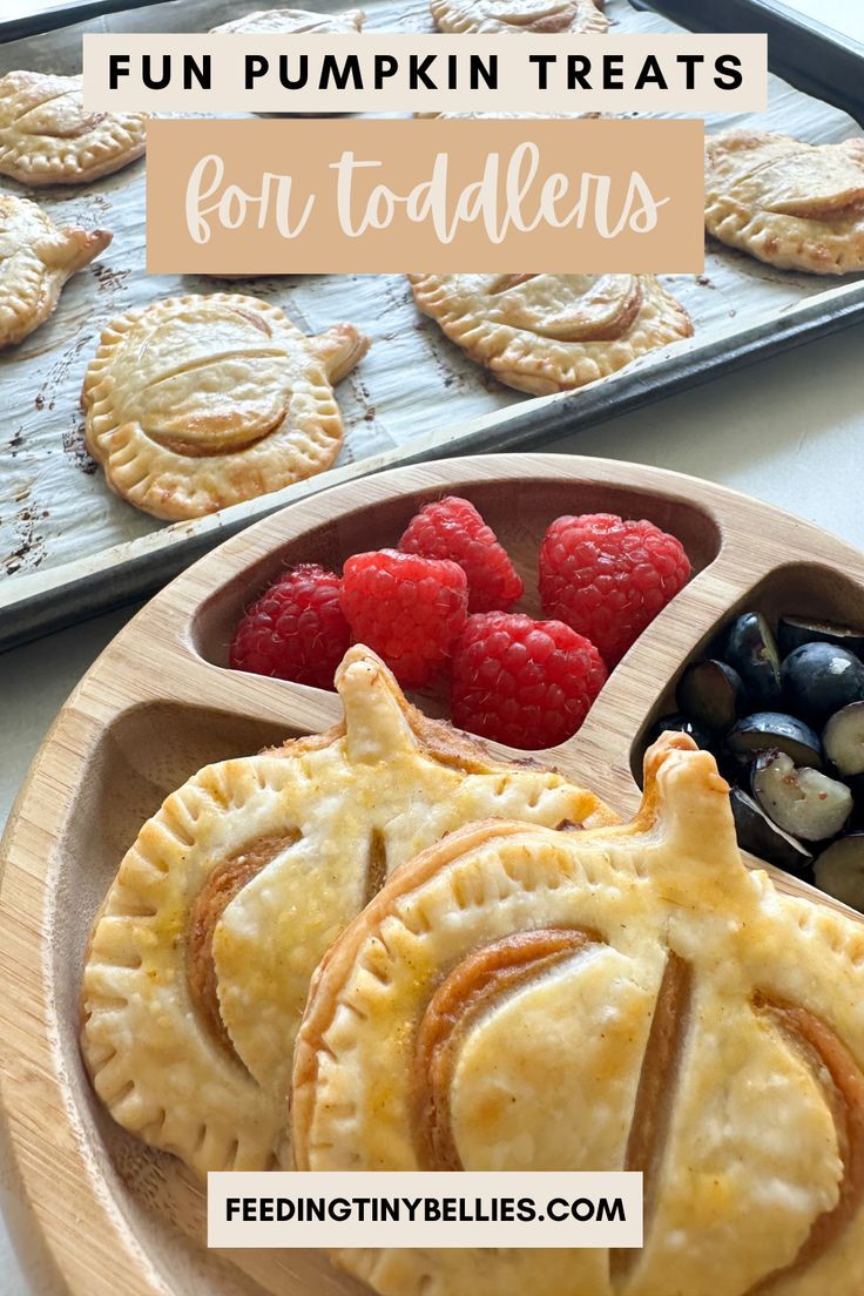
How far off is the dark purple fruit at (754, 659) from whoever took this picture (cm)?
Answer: 25.4 centimeters.
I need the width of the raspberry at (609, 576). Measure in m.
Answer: 0.023 meters.
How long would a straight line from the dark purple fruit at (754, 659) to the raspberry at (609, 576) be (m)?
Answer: 0.026 meters.
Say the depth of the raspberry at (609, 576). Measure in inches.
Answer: 10.4 inches.
